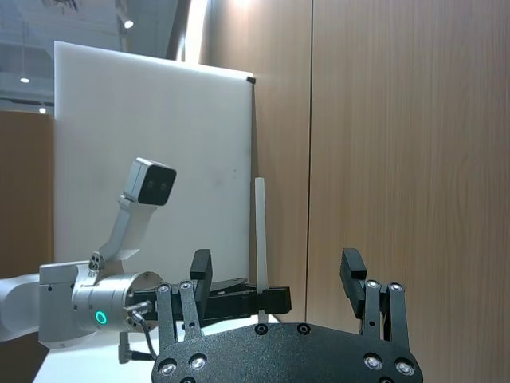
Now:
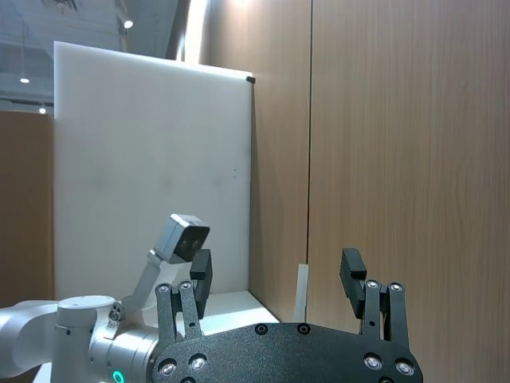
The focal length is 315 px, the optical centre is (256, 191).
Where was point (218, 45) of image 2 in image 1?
[219, 46]
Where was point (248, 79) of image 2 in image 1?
[248, 79]
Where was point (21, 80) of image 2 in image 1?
[21, 79]
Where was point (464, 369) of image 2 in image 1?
[464, 369]
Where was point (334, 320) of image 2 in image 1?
[334, 320]
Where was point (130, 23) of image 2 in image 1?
[130, 23]
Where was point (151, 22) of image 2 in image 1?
[152, 23]
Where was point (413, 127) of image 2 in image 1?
[413, 127]
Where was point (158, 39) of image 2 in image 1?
[158, 39]
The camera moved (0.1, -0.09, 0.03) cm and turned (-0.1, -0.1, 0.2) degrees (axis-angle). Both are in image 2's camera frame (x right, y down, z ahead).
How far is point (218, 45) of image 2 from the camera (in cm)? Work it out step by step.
Match in image 1: (219, 46)
Lens distortion: small
With the camera's turn undone = (219, 46) rotated by (0.1, 0.1, -0.2) degrees = (219, 45)
Disparity in x = 219 - 218 = 1 px, too small to triangulate
Depth ≈ 134.9 cm
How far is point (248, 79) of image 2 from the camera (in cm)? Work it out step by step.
Match in image 1: (248, 79)
Lens distortion: small
With the camera's turn undone = (248, 79) rotated by (0.1, 0.1, -0.2) degrees = (248, 78)
Disparity in y = 78 - 79 = -1 px, too small to triangulate
Depth ≈ 94.0 cm
